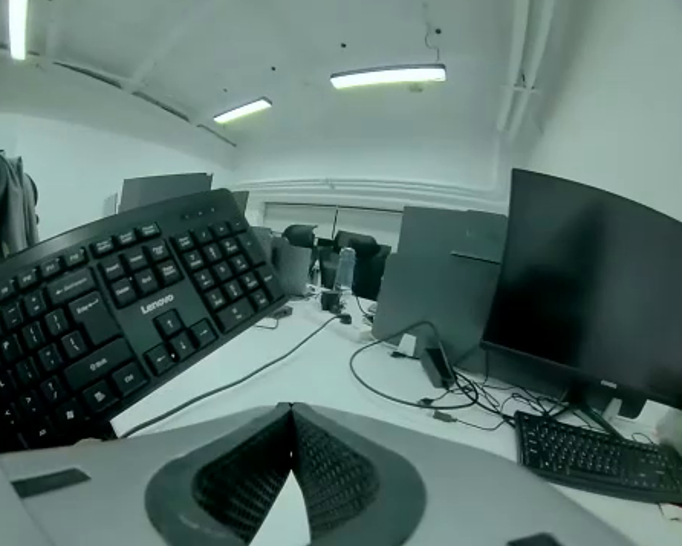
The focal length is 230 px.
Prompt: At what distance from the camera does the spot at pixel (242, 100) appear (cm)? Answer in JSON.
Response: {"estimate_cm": 314}

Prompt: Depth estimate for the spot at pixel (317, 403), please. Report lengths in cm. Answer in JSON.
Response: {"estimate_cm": 33}

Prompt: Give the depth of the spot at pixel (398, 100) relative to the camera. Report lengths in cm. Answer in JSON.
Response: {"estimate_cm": 289}

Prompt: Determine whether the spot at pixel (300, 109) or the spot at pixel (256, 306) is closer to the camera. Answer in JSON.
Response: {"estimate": "spot at pixel (256, 306)"}

